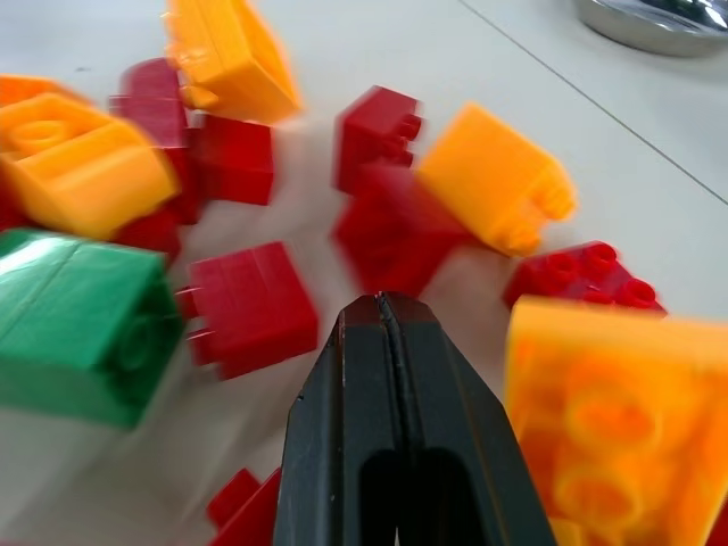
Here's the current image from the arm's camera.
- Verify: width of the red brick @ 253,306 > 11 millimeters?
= yep
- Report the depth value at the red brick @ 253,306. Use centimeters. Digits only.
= 11.5
